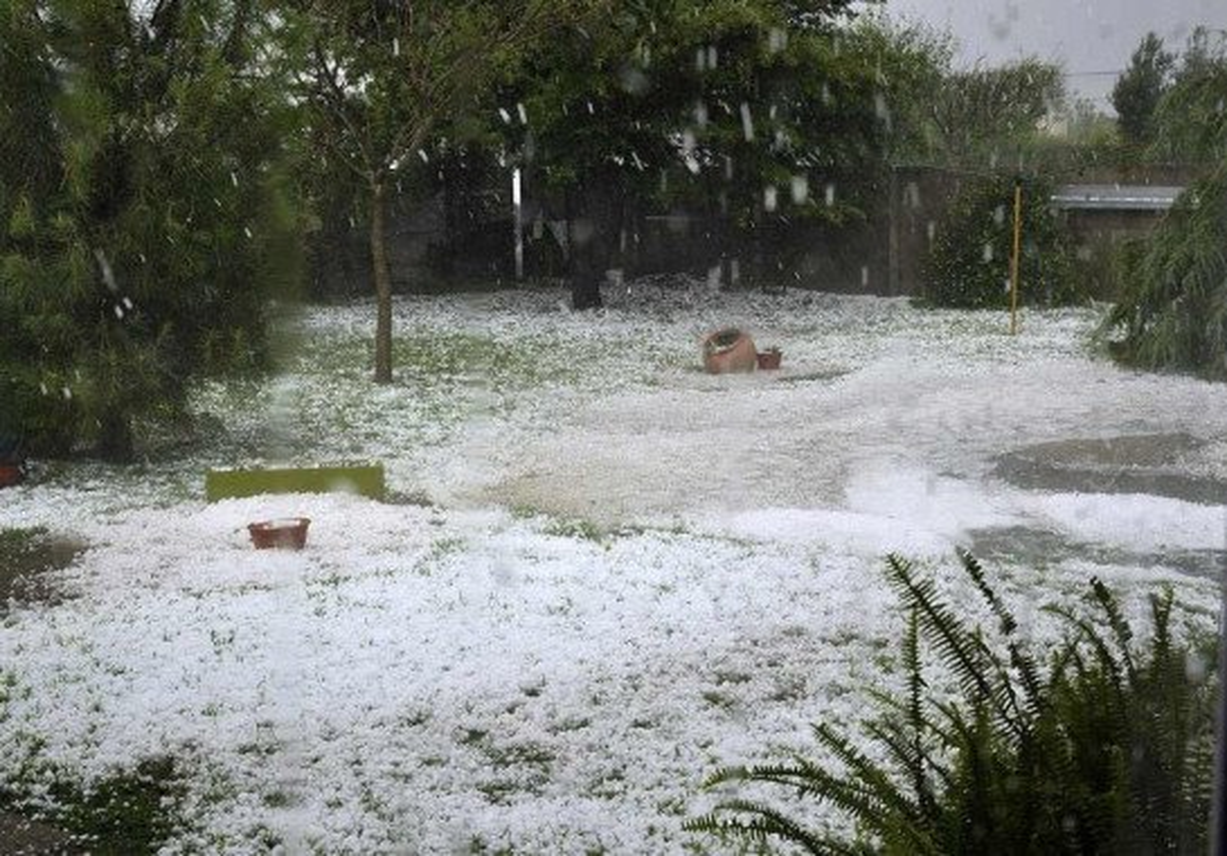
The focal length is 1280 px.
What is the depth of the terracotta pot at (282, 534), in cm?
609.4
